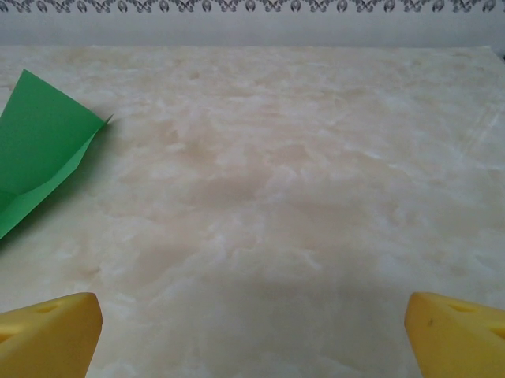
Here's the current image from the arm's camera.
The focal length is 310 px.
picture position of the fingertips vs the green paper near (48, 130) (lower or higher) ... lower
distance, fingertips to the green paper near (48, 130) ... 25.5cm
